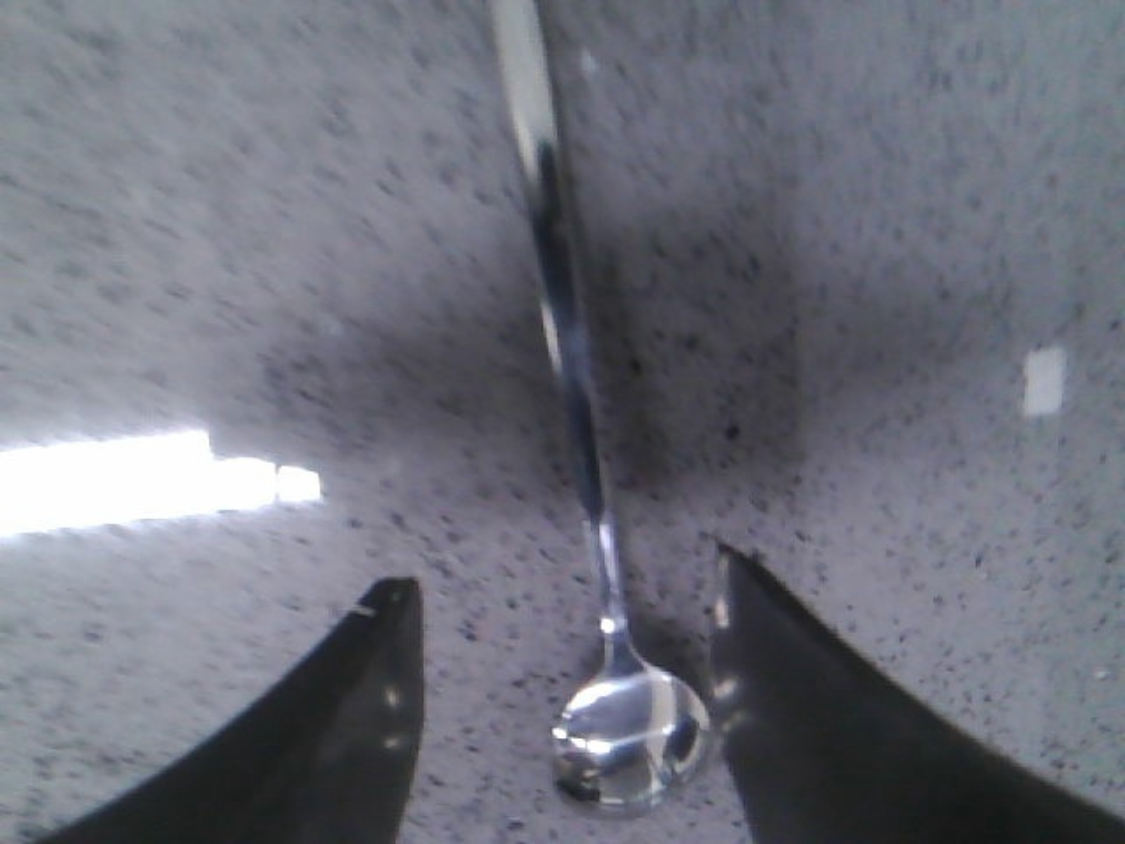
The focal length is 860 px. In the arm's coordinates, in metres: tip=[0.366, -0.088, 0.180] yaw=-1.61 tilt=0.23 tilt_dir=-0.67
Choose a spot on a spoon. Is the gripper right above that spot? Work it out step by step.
Spoon: at (630, 737)
Going straight down, the gripper lands at: (530, 498)
Gap right in the picture ≈ 0.021 m
Gap up in the picture ≈ -0.057 m
Picture right, in the arm's axes = (cos(yaw), sin(yaw)) = (cos(-1.61), sin(-1.61)) = (-0.039, -0.999)
Picture up, in the arm's axes = (-sin(yaw), cos(yaw)) = (0.999, -0.039)
Move = gap right × picture right + gap up × picture up = 0.021 × (-0.039, -0.999) + (-0.057) × (0.999, -0.039) = (-0.058, -0.019) m
Target = tip + move = (0.366, -0.088) + (-0.058, -0.019) = (0.308, -0.107) m
Length of the move = √((-0.058)² + (-0.019)²) = 0.061 m
Lined up (within 0.02 m)? 0.061 ≥ 0.02, so no
